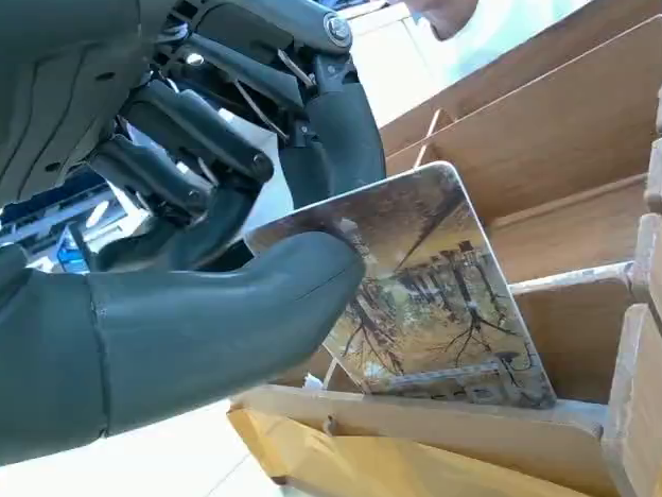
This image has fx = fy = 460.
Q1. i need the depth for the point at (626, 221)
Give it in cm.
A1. around 17.4 centimetres

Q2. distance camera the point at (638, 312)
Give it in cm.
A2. around 9.4 centimetres

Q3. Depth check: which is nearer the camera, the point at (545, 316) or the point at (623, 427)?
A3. the point at (623, 427)

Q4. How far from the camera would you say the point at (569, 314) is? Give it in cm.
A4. around 11.2 centimetres

